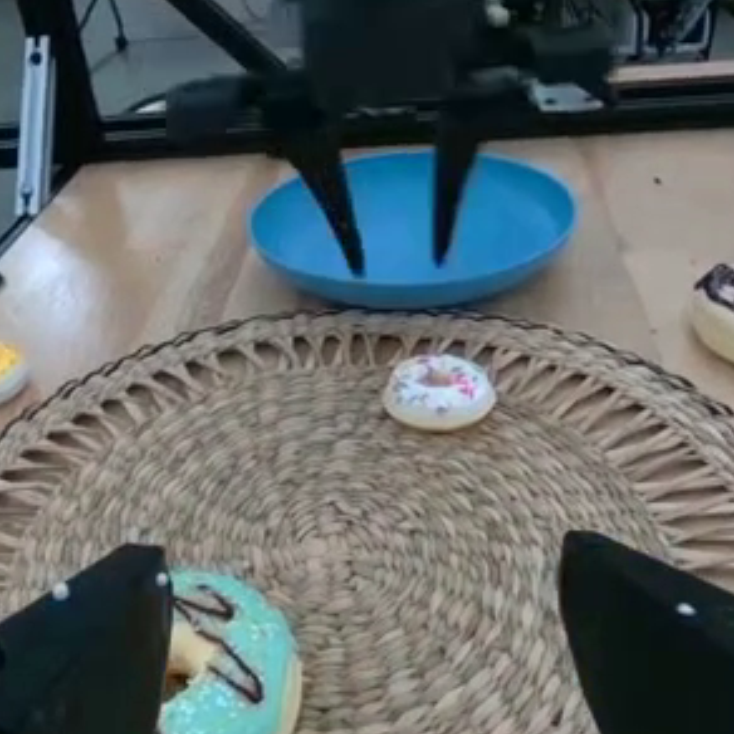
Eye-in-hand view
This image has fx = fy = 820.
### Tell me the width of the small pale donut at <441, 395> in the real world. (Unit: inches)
1.9 inches

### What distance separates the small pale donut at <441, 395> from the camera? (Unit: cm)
35.1 centimetres

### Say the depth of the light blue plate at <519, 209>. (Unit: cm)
51.4 centimetres

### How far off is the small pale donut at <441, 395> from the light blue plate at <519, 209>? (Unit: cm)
21.9 centimetres

